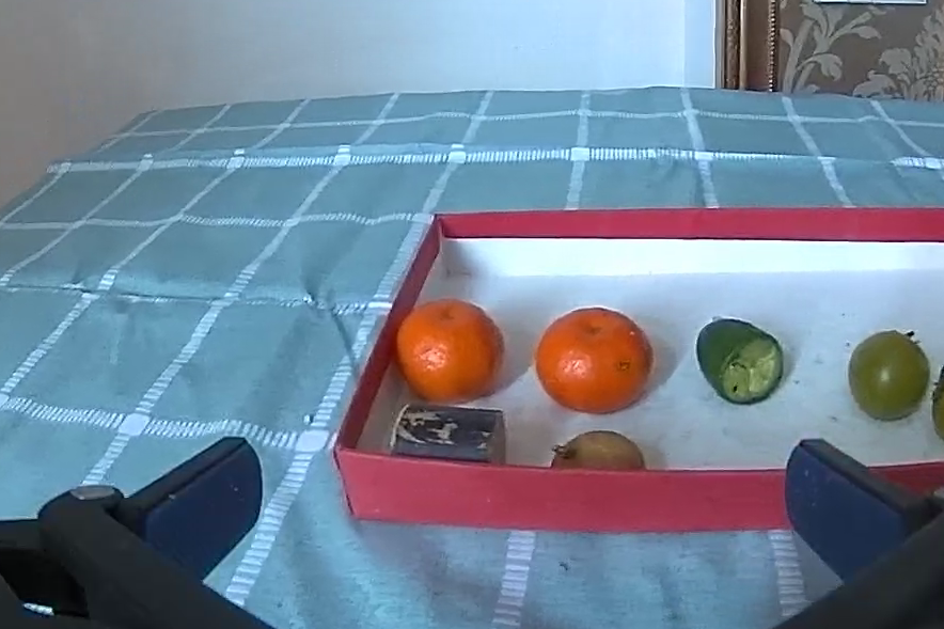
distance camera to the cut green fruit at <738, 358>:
31 centimetres
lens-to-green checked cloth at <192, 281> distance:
43 centimetres
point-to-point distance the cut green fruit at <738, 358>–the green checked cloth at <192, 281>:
30 centimetres
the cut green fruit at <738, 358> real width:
3 centimetres
